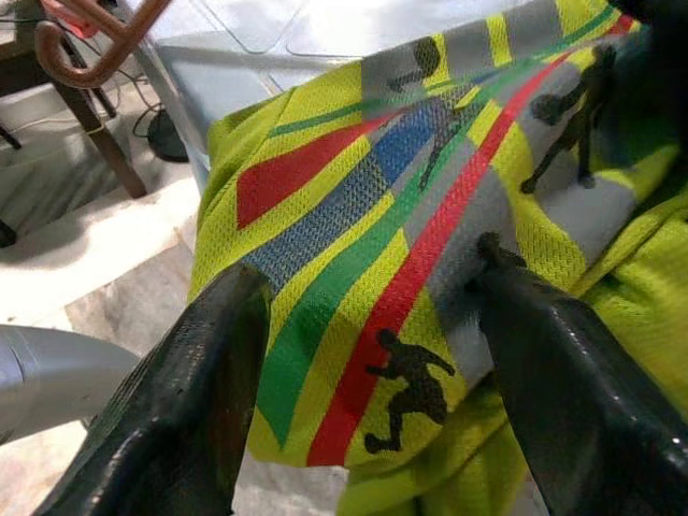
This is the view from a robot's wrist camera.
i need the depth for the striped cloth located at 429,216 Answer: Approx. 10.4 cm.
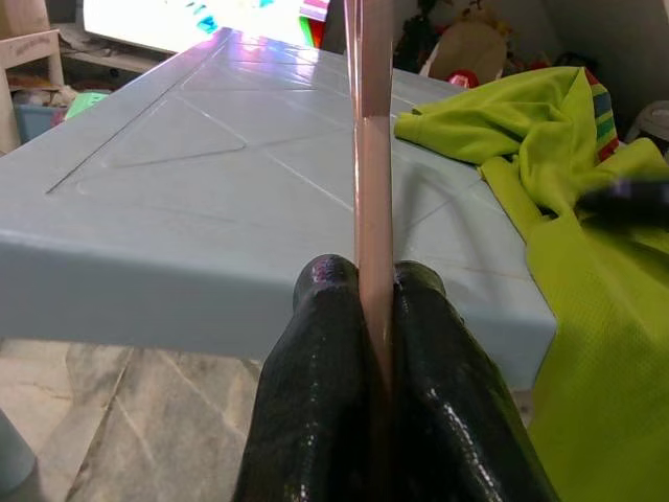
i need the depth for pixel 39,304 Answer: Approx. 13.3 cm.
